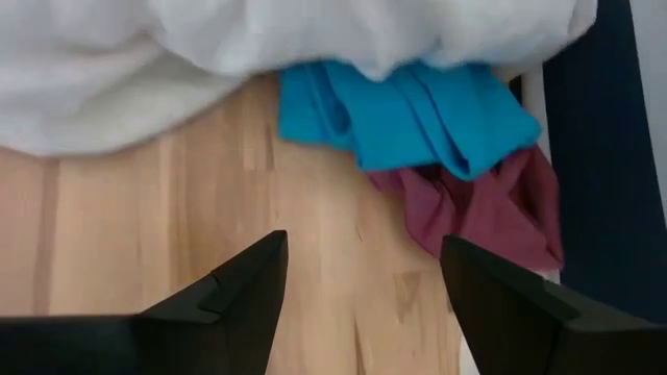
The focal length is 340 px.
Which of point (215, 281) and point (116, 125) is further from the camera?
point (116, 125)

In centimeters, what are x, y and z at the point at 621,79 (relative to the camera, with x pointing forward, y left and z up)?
(20.8, -17.9, 6.8)

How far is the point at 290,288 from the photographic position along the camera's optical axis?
0.184 m

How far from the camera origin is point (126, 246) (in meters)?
0.158

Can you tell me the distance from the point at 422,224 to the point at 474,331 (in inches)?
4.75

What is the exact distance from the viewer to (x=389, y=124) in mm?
179

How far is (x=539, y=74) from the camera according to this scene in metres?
0.271

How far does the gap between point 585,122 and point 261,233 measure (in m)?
0.227

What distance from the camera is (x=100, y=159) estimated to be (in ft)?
0.526

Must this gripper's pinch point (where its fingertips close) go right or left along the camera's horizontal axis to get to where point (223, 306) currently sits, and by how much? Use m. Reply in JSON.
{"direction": "left", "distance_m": 0.030}

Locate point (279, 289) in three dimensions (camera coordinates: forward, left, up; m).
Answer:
(0.093, 0.015, -0.028)

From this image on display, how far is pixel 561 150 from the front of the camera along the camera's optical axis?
0.800 feet

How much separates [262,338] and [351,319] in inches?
4.82

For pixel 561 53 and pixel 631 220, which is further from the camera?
pixel 561 53

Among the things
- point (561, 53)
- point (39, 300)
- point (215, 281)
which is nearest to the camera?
point (215, 281)

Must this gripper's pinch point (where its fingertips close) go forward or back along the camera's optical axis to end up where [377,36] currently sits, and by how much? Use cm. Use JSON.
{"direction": "forward", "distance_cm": 4.2}

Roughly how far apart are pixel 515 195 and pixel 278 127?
177 mm

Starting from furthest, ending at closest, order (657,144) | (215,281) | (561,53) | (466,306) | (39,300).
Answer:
1. (561,53)
2. (657,144)
3. (39,300)
4. (466,306)
5. (215,281)

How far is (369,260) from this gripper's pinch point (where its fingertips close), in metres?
0.099

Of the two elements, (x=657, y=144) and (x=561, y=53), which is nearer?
(x=657, y=144)

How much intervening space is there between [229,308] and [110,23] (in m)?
0.131

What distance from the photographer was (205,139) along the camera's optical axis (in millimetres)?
182

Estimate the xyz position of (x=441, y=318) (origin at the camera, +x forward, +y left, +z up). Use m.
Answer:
(0.215, -0.069, -0.083)

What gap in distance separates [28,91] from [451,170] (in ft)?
0.630

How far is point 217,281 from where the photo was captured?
2.75 inches

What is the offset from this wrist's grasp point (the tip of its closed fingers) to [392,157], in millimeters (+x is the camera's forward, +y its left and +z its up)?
(67, -20, 35)

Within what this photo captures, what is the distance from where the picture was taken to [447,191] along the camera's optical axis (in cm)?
20.3
